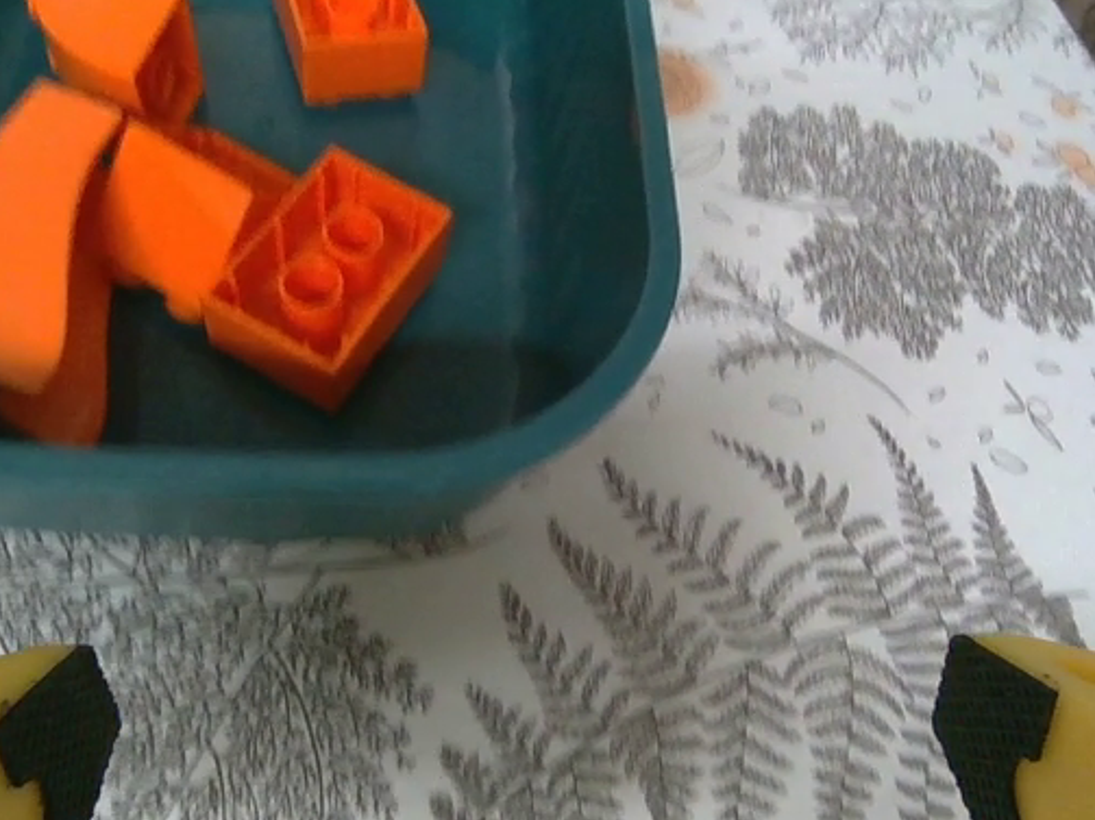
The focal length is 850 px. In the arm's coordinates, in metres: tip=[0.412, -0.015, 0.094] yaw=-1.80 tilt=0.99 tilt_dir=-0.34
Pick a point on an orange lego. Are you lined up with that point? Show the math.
Orange lego: at (345, 1)
Going straight down, the gripper lands at: (456, 758)
Error right in the image ≈ -0.037 m
Error up in the image ≈ 0.176 m
Image right, in the arm's axes = (cos(yaw), sin(yaw)) = (cos(-1.80), sin(-1.80)) = (-0.227, -0.974)
Image up, in the arm's axes = (-sin(yaw), cos(yaw)) = (0.974, -0.227)
Move = error right × image right + error up × image up = -0.037 × (-0.227, -0.974) + 0.176 × (0.974, -0.227) = (0.180, -0.004) m
New position = tip + move = (0.412, -0.015) + (0.180, -0.004) = (0.592, -0.019) m
Distance to move = √(0.180² + (-0.004)²) = 0.180 m
Lined up (within 0.02 m)? 0.180 ≥ 0.02, so no
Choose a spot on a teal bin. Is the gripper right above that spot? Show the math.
Teal bin: at (534, 129)
Going straight down, the gripper lands at: (456, 758)
Error right in the image ≈ 0.016 m
Error up in the image ≈ 0.153 m
Image right, in the arm's axes = (cos(yaw), sin(yaw)) = (cos(-1.80), sin(-1.80)) = (-0.227, -0.974)
Image up, in the arm's axes = (-sin(yaw), cos(yaw)) = (0.974, -0.227)
Move = error right × image right + error up × image up = 0.016 × (-0.227, -0.974) + 0.153 × (0.974, -0.227) = (0.145, -0.050) m
New position = tip + move = (0.412, -0.015) + (0.145, -0.050) = (0.557, -0.065) m
Distance to move = √(0.145² + (-0.050)²) = 0.153 m
Lined up (within 0.02 m)? 0.153 ≥ 0.02, so no
